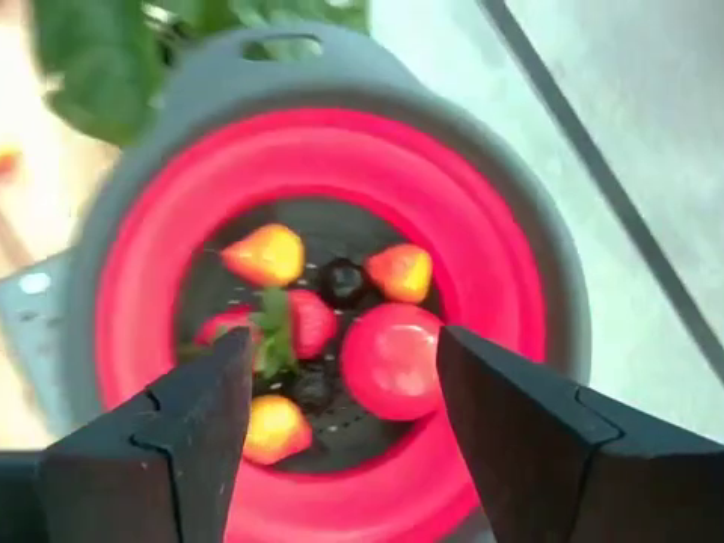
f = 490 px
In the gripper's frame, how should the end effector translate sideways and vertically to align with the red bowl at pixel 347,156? Right 0.007 m / up 0.024 m.
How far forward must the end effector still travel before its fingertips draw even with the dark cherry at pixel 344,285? 0.127 m.
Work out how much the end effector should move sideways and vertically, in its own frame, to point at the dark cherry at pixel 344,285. Right 0.006 m / down 0.037 m.
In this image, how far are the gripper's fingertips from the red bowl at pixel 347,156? 0.140 m.
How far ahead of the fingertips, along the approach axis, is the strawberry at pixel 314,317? 0.110 m.
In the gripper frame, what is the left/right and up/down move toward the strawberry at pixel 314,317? Left 0.008 m / down 0.045 m.
